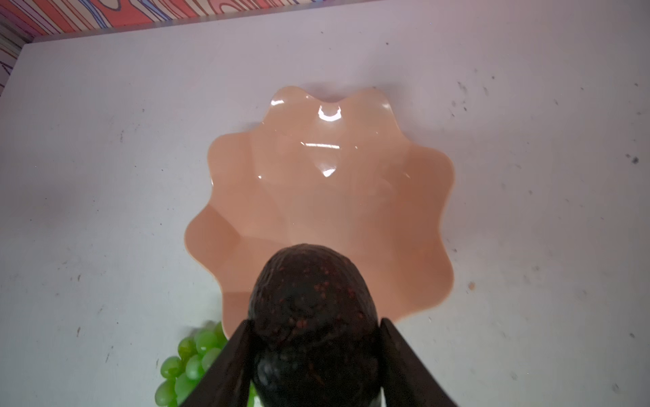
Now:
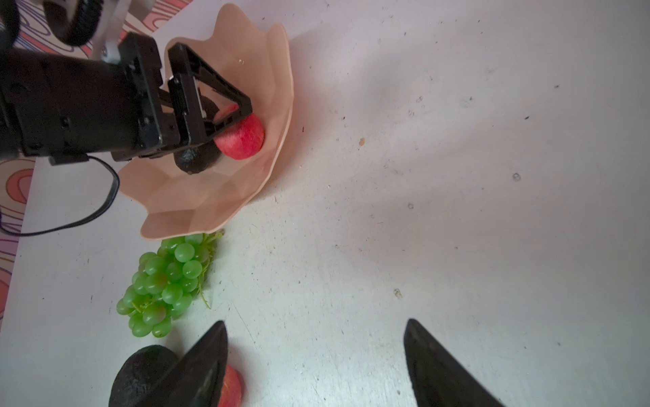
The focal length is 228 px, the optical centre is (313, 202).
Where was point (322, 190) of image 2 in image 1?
[421, 321]
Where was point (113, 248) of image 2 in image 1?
[123, 279]
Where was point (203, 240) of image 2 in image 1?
hidden
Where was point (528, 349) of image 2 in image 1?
out of view
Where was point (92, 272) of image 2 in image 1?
[84, 298]
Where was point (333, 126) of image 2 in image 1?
hidden
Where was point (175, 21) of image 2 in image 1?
[255, 25]
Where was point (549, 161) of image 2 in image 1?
out of view
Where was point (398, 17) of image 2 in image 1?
[524, 172]
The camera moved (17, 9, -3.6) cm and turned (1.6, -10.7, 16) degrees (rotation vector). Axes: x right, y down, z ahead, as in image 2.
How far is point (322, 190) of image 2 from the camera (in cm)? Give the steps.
In image 1: (421, 321)
Lens distortion: small, but non-square pixels can throw off triangulation
Depth ≈ 23.8 cm
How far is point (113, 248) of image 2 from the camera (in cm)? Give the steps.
In image 1: (123, 279)
Lens distortion: small
Without the rotation = (123, 279) rotated by (-1.6, 10.7, -16) degrees = (209, 316)
Parallax in x = 209 − 113 = 96 px
Pixels from centre = 209 − 313 = -104 px
Depth = (focal length × move right − pixels from centre × move ahead) ÷ parallax = (228 × 17 − (-104) × (-3.6)) ÷ 96 = (3876 − 374.4) ÷ 96 = 3501.6 ÷ 96 = 36.5 cm
